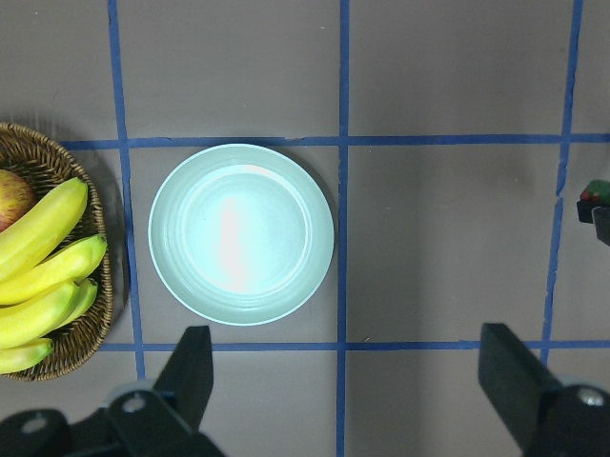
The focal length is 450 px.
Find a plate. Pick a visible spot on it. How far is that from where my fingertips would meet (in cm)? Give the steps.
Where the fingertips would meet: pixel (344, 334), depth ≈ 15.9 cm
Plate: pixel (242, 228), depth ≈ 49.4 cm
Forward = object depth - fingertip depth = 49.4 - 15.9 = 33.5 cm
Right of the fingertips ≈ -8.9 cm
Down from the fingertips ≈ -3.6 cm
Distance = √(forward² + right² + down²) = √(33.5² + (-8.9)² + (-3.6)²) = 34.8 cm
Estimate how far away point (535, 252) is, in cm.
50.4
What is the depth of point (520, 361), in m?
0.118
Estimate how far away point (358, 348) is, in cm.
52.6
